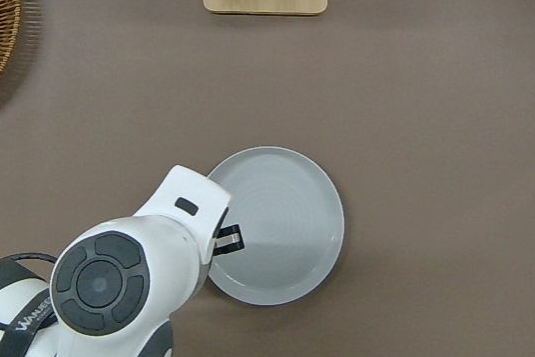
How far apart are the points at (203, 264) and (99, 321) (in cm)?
15.5
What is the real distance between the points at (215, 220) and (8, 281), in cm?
17.8
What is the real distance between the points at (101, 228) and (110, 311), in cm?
6.0
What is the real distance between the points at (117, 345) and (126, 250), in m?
0.07
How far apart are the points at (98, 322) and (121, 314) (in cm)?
1.6
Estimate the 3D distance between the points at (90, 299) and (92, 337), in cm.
2.5
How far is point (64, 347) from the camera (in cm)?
48.5
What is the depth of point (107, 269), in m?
0.48
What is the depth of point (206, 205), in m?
0.63
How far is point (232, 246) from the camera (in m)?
0.74
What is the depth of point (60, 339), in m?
0.49
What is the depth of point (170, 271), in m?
0.52
